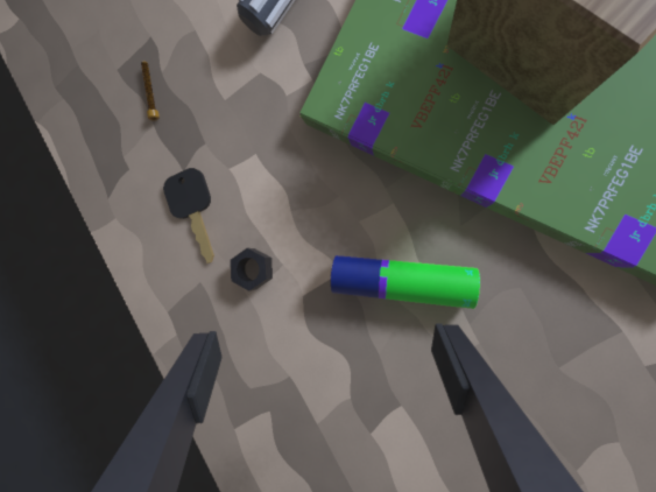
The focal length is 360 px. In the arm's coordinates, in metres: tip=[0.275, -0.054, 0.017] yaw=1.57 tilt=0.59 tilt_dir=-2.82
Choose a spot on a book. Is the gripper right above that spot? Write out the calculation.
Book: pixel (508, 150)
Where the gripper would land: (359, 303)
Error right in the picture ~ 0.068 m
Error up in the picture ~ 0.067 m
Picture right, in the arm's axes = (cos(yaw), sin(yaw)) = (cos(1.57), sin(1.57)) = (0.001, 1.000)
Picture up, in the arm's axes = (-sin(yaw), cos(yaw)) = (-1.000, 0.001)
Move = error right * picture right + error up * picture up = 0.068 * (0.001, 1.000) + 0.067 * (-1.000, 0.001) = (-0.067, 0.068) m
Goal = tip + move = (0.275, -0.054) + (-0.067, 0.068) = (0.208, 0.014) m
Length of the move = sqrt((-0.067)**2 + 0.068**2) = 0.095 m
Lined up (within 0.02 m)? 0.095 >= 0.02, so no
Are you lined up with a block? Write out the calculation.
Block: pixel (561, 27)
Where the gripper would land: (359, 303)
Error right in the picture ~ 0.071 m
Error up in the picture ~ 0.091 m
Picture right, in the arm's axes = (cos(yaw), sin(yaw)) = (cos(1.57), sin(1.57)) = (0.001, 1.000)
Picture up, in the arm's axes = (-sin(yaw), cos(yaw)) = (-1.000, 0.001)
Move = error right * picture right + error up * picture up = 0.071 * (0.001, 1.000) + 0.091 * (-1.000, 0.001) = (-0.091, 0.071) m
Goal = tip + move = (0.275, -0.054) + (-0.091, 0.071) = (0.184, 0.017) m
Length of the move = sqrt((-0.091)**2 + 0.071**2) = 0.115 m
Lined up (within 0.02 m)? 0.115 >= 0.02, so no
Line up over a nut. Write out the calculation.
Nut: pixel (241, 274)
Where the gripper would land: (359, 303)
Error right in the picture ~ -0.061 m
Error up in the picture ~ 0.016 m
Picture right, in the arm's axes = (cos(yaw), sin(yaw)) = (cos(1.57), sin(1.57)) = (0.001, 1.000)
Picture up, in the arm's axes = (-sin(yaw), cos(yaw)) = (-1.000, 0.001)
Move = error right * picture right + error up * picture up = -0.061 * (0.001, 1.000) + 0.016 * (-1.000, 0.001) = (-0.016, -0.061) m
Goal = tip + move = (0.275, -0.054) + (-0.016, -0.061) = (0.259, -0.115) m
Length of the move = sqrt((-0.016)**2 + (-0.061)**2) = 0.063 m
Lined up already (within 0.02 m)? 0.063 >= 0.02, so no
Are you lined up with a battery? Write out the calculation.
Battery: pixel (406, 281)
Where the gripper would land: (359, 303)
Error right in the picture ~ 0.023 m
Error up in the picture ~ 0.012 m
Picture right, in the arm's axes = (cos(yaw), sin(yaw)) = (cos(1.57), sin(1.57)) = (0.001, 1.000)
Picture up, in the arm's axes = (-sin(yaw), cos(yaw)) = (-1.000, 0.001)
Move = error right * picture right + error up * picture up = 0.023 * (0.001, 1.000) + 0.012 * (-1.000, 0.001) = (-0.012, 0.023) m
Goal = tip + move = (0.275, -0.054) + (-0.012, 0.023) = (0.263, -0.031) m
Length of the move = sqrt((-0.012)**2 + 0.023**2) = 0.026 m
Lined up (within 0.02 m)? 0.026 >= 0.02, so no
